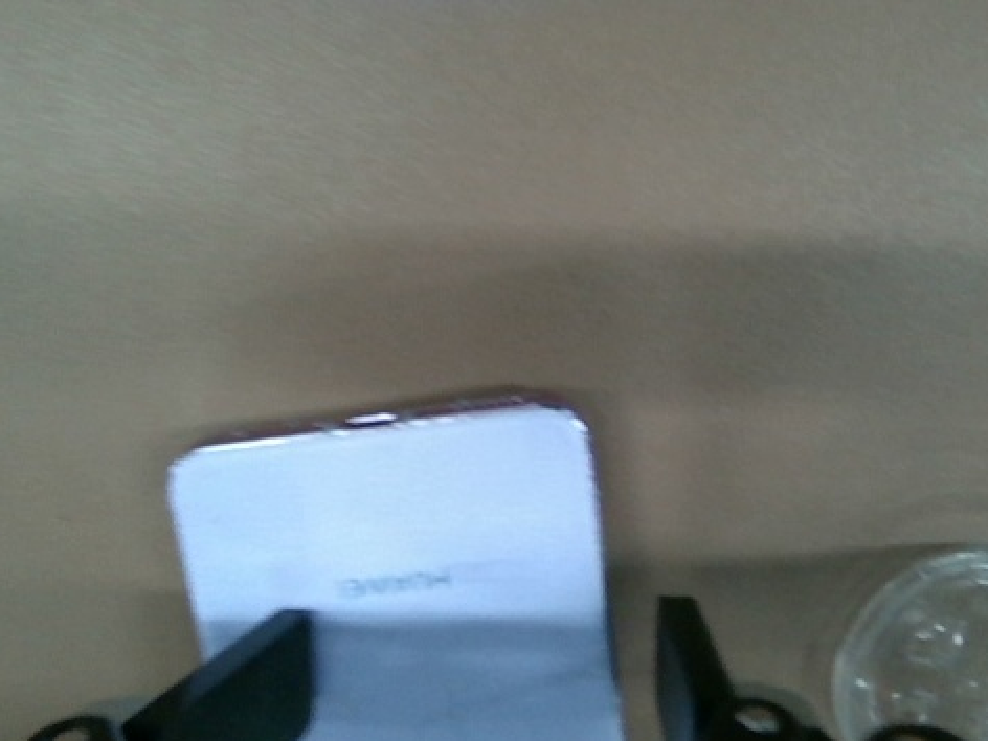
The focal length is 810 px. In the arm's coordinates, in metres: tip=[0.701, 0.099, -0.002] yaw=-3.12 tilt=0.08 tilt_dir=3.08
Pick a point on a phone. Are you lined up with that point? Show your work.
Phone: at (386, 547)
Going straight down, the gripper lands at: (485, 633)
Offset right in the picture ≈ -0.017 m
Offset up in the picture ≈ 0.024 m
Picture right, in the arm's axes = (cos(yaw), sin(yaw)) = (cos(-3.12), sin(-3.12)) = (-1.000, -0.022)
Picture up, in the arm's axes = (-sin(yaw), cos(yaw)) = (0.022, -1.000)
Move = offset right × picture right + offset up × picture up = -0.017 × (-1.000, -0.022) + 0.024 × (0.022, -1.000) = (0.018, -0.024) m
Target = tip + move = (0.701, 0.099) + (0.018, -0.024) = (0.719, 0.075) m
Length of the move = √(0.018² + (-0.024)²) = 0.030 m
Lined up (within 0.02 m)? 0.030 ≥ 0.02, so no
